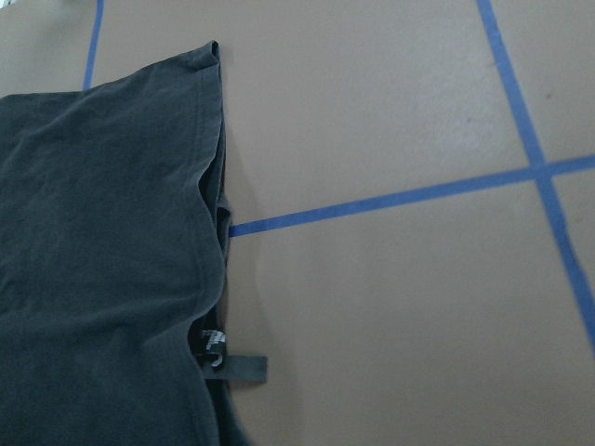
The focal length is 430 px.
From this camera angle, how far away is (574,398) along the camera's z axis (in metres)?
0.233

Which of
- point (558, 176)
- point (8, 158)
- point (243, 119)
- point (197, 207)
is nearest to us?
point (558, 176)

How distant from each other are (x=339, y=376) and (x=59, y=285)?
0.253 meters

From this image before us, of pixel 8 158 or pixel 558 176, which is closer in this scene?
pixel 558 176

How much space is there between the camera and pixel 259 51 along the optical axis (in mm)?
405

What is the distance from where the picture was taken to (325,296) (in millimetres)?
295

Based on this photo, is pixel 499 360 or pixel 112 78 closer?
pixel 499 360

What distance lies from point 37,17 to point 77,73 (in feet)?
0.483

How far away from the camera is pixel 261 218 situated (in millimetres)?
334

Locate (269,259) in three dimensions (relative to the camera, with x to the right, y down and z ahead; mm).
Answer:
(-22, 28, 319)

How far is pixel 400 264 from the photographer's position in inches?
11.37

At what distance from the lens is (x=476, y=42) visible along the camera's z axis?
0.336 meters

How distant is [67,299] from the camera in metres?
0.359

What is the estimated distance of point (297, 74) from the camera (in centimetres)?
38.0

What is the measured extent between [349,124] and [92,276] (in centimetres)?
24.7

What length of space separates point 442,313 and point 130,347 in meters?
0.226

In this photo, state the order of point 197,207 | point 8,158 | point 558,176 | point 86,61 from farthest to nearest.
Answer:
point 86,61 > point 8,158 > point 197,207 > point 558,176

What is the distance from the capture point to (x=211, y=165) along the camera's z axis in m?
0.358

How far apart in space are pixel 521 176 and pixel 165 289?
0.268m

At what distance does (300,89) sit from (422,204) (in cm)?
15.1

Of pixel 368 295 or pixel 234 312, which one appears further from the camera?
pixel 234 312

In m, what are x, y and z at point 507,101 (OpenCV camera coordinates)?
(0.150, -0.086, 0.309)

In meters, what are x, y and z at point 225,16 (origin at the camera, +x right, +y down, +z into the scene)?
(-0.075, -0.210, 0.439)
